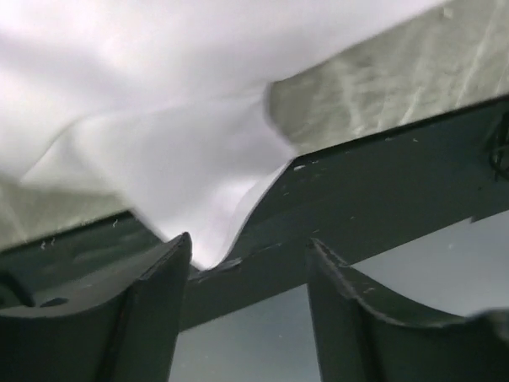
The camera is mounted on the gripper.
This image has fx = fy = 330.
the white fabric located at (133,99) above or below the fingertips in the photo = Above.
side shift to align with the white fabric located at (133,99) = Left: 7 centimeters.
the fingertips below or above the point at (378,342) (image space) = Above.
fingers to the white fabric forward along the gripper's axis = 9 centimeters.
